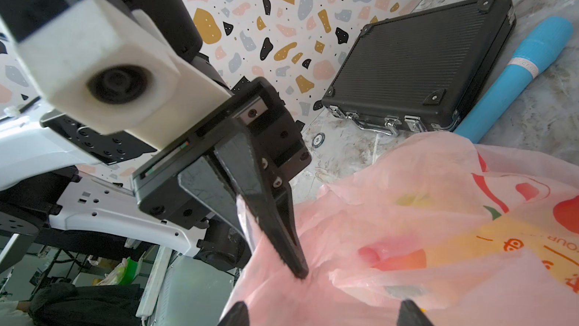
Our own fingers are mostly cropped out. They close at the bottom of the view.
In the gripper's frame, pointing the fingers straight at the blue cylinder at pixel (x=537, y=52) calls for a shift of 26 cm to the right and 7 cm up.
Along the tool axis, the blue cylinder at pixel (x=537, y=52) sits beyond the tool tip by 28 cm.
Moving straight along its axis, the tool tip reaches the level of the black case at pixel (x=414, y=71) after 37 cm.
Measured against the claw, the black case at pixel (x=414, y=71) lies right.
